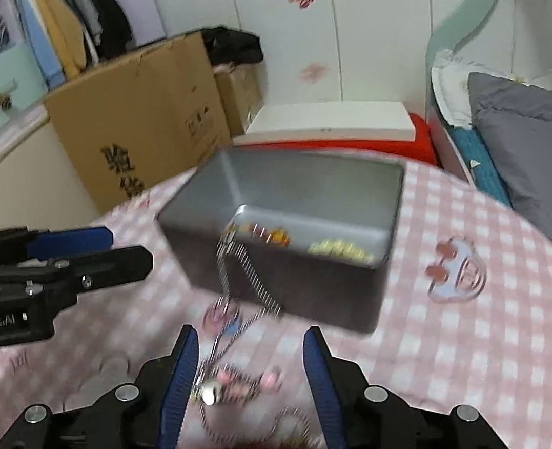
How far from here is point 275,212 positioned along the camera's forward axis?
27.5 centimetres

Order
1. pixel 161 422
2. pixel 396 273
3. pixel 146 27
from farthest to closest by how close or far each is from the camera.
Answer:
pixel 146 27 > pixel 396 273 > pixel 161 422

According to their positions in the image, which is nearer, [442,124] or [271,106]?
[442,124]

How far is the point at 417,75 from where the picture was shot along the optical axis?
3.761 feet

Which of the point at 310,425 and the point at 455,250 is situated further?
the point at 455,250

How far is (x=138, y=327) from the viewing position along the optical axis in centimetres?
20.8

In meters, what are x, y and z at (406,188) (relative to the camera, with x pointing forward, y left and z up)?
(0.277, -0.121, 0.035)

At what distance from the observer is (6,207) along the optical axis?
2.185 ft

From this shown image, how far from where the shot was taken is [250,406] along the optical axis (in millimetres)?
156

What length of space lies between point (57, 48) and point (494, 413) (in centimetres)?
130.6

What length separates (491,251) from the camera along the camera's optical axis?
211mm

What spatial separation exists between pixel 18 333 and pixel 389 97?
1442 mm

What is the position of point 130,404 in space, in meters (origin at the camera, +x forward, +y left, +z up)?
(0.063, 0.035, -0.044)

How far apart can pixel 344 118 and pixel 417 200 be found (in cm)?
97.1

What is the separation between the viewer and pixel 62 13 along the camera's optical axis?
0.742 metres

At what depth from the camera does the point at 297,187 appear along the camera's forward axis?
24.6 centimetres

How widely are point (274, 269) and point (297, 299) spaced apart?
0.027 m

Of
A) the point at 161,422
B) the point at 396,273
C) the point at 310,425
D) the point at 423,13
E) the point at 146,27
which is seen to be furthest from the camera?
the point at 146,27

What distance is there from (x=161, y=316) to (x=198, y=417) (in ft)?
0.275

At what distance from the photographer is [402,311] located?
0.616 ft

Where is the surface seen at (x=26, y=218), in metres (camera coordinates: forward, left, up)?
(0.740, 0.745, 0.037)

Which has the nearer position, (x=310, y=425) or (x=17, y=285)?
(x=17, y=285)

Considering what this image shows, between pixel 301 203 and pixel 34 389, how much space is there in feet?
0.878
